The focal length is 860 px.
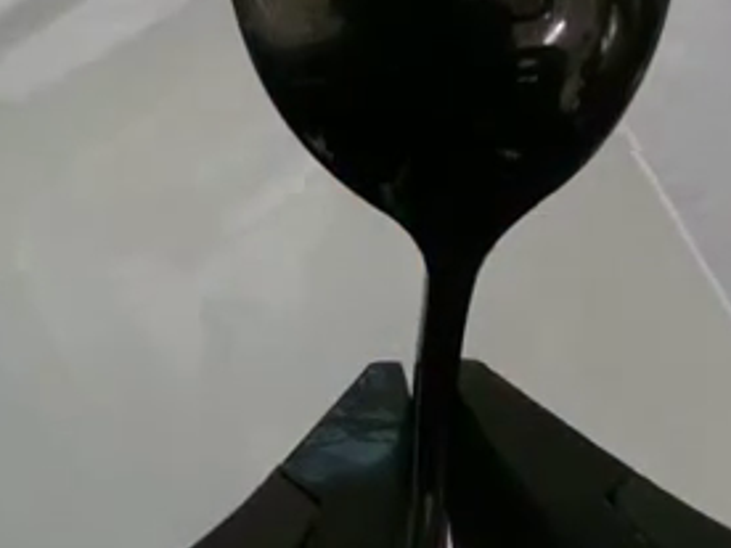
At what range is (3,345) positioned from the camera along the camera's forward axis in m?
0.207

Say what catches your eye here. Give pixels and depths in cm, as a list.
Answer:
- black spoon (446, 9): 8.1 cm

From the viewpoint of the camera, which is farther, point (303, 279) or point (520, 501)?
point (303, 279)

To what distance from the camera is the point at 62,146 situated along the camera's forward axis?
20.6cm

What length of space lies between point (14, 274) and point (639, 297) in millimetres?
153

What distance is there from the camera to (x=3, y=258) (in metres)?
0.206

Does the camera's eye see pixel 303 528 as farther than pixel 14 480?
No

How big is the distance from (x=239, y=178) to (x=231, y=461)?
0.225ft

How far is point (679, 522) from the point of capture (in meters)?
0.066

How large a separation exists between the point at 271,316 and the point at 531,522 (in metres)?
0.141

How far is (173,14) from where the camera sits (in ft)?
0.679

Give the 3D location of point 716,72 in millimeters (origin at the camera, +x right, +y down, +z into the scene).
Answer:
(86, -49, 212)

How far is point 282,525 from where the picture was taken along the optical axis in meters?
0.064

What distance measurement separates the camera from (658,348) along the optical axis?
214mm

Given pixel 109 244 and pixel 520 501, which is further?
pixel 109 244

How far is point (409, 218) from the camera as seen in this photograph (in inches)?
3.48

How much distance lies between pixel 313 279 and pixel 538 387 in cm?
6.1

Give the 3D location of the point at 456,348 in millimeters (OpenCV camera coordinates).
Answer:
(10, 8, 94)
